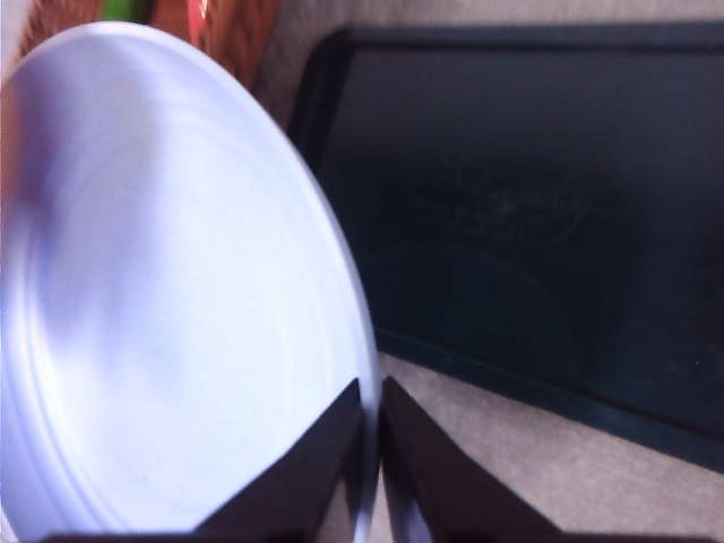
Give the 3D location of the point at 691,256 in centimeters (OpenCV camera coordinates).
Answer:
(12.0, -0.5, 19.2)

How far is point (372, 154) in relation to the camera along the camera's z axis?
271 millimetres

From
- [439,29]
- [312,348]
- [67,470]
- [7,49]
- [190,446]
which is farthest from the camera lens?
[7,49]

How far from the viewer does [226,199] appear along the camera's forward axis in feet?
0.512

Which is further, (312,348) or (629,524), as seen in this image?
(629,524)

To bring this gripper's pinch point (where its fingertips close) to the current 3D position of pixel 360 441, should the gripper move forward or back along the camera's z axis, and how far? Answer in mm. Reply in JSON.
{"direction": "back", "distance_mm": 22}

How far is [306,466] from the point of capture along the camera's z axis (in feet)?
0.266

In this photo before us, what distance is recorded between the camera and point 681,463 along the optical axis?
184mm

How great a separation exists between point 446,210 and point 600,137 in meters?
0.072

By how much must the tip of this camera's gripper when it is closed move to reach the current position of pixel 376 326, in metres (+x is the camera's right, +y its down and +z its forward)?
(0.002, -0.002, 0.127)

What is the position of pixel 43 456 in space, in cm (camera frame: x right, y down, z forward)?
(-13.0, 7.4, 20.3)

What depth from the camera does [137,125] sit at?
0.552ft

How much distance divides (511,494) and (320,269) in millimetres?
82

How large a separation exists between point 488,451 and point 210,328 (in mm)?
128

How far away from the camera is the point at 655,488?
0.187 metres

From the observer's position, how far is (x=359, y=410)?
102 millimetres

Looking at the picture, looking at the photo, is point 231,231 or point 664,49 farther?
point 664,49

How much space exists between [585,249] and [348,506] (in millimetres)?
159

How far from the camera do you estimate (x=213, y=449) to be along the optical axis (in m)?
0.167

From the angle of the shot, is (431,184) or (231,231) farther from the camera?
(431,184)

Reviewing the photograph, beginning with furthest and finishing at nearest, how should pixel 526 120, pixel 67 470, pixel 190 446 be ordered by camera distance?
pixel 526 120 → pixel 67 470 → pixel 190 446

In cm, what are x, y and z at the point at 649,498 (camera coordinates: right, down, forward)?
(10.2, 8.4, 18.7)

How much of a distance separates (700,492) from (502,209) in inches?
5.15

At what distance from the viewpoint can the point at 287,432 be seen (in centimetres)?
14.8

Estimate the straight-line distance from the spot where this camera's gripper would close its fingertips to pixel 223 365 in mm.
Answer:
65

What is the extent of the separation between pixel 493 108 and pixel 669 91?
2.82 inches

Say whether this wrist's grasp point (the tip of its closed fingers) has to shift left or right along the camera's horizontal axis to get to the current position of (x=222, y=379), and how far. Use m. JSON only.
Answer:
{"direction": "left", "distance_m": 0.049}
